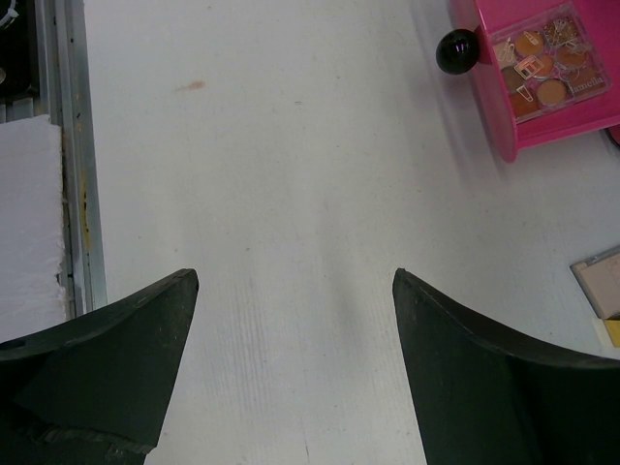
Prompt: how far away is the spot at [39, 390] from the camera in this shot
Give it in inches.
Response: The camera depth at the spot at [39, 390] is 2.5 inches.

Prompt: More than 6 inches between the camera and the black knob @ [457, 48]? Yes or no?
Response: yes

Prompt: How far does the square pink-brown eyeshadow palette @ [542, 63] lie from the point of view of this shot in inches?
Response: The range from the camera to the square pink-brown eyeshadow palette @ [542, 63] is 10.8 inches.

